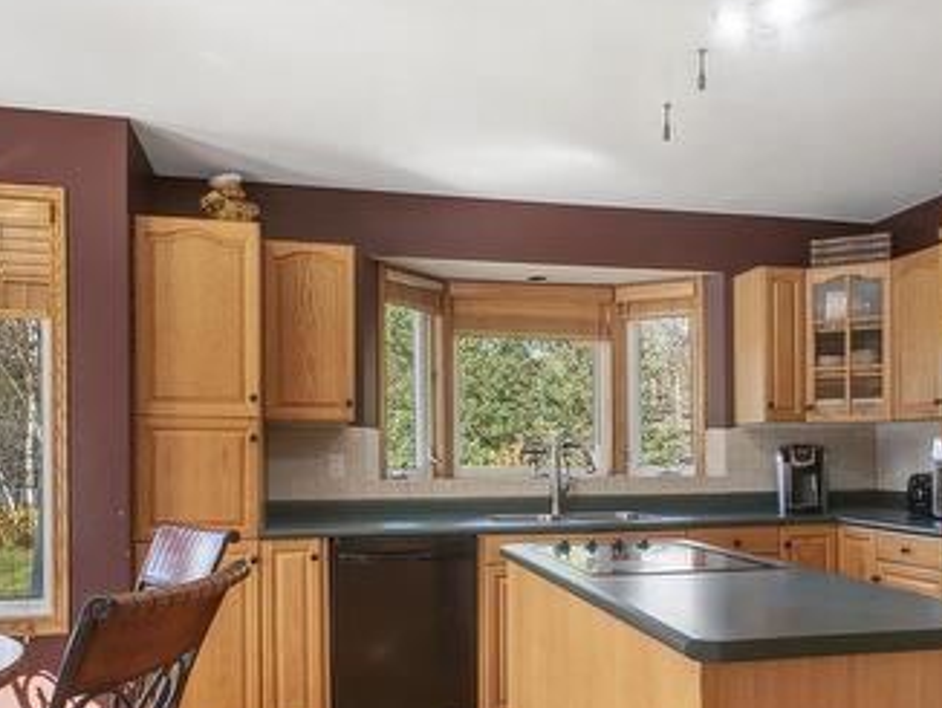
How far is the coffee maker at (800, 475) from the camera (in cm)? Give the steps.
Edge pixels: (800, 443), (800, 515)
Actual span ≈ 35.5 cm
Apparent span = 515 − 443 = 72 px
Focal length ≈ 890 px
Distance = focal length × actual span ÷ apparent span = 890 × 35.5 ÷ 72 = 438.8 cm
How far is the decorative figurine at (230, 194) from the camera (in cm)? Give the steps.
Edge pixels: (199, 207), (259, 207)
Actual span ≈ 24.5 cm
Apparent span = 259 − 199 = 60 px
Distance = focal length × actual span ÷ apparent span = 890 × 24.5 ÷ 60 = 363.4 cm
